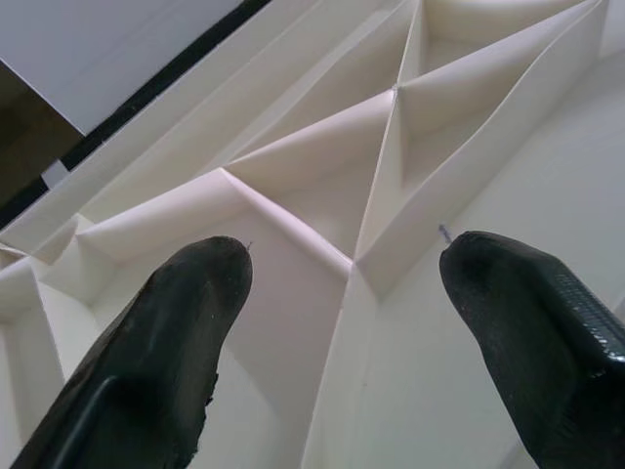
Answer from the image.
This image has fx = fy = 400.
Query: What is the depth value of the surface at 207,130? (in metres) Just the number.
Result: 0.243
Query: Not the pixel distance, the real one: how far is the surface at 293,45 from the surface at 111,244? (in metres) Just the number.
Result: 0.167
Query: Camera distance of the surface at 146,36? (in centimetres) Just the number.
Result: 38.0
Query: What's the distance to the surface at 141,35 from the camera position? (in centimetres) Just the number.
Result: 37.8
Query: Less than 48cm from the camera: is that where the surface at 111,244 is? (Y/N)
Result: Y.
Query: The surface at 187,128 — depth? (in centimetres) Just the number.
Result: 24.6
